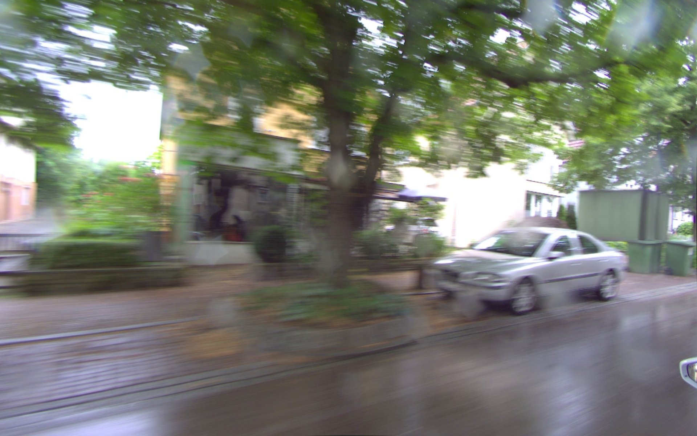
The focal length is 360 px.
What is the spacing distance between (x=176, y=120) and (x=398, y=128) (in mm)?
3347

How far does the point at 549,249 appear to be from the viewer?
21.1 feet

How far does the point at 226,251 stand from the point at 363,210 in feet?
19.1

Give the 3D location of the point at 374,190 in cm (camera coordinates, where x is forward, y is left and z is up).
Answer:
(570, -38, 47)

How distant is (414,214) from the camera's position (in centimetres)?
1085

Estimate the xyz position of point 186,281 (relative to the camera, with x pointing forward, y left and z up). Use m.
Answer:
(7.28, 3.36, -1.20)

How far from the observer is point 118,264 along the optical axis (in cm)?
694

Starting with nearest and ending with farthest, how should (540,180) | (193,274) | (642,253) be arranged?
(193,274), (642,253), (540,180)

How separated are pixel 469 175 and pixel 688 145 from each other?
1019 centimetres

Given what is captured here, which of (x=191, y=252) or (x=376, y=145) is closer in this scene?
(x=376, y=145)

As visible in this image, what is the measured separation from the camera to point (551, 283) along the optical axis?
6.48 meters

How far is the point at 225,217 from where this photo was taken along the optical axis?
11748mm

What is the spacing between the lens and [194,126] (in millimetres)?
7937

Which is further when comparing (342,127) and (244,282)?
(244,282)

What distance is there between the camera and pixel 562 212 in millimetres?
17153

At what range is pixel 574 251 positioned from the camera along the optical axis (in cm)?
681

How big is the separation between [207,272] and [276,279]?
1.70 m

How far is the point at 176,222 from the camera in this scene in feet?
26.6

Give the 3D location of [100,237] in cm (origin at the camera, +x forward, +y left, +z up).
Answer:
(708, 496, -31)

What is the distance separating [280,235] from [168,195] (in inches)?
105

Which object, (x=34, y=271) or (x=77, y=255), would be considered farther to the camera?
(x=77, y=255)

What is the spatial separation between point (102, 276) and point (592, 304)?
357 inches

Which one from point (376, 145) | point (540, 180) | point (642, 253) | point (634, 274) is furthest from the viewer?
point (540, 180)
